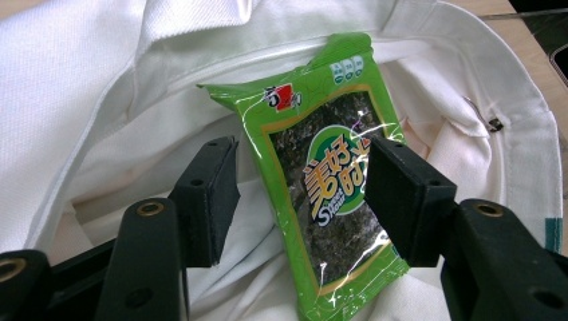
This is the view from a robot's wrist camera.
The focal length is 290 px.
[request] Give the depth of the seaweed snack pack @ x=322, y=181 relative to the camera. Give it in cm. No need to be exact.
[reply] about 15 centimetres
[request] Give the depth of the surface at x=99, y=100 relative to the camera. Give it in cm. No need to be exact.
[reply] about 10 centimetres
[request] Give the depth of the surface at x=515, y=145 relative to the camera. Give it in cm. No need to be exact.
[reply] about 19 centimetres
[request] Give the depth of the surface at x=166, y=222 relative to the camera. Give it in cm. No need to be exact.
[reply] about 7 centimetres
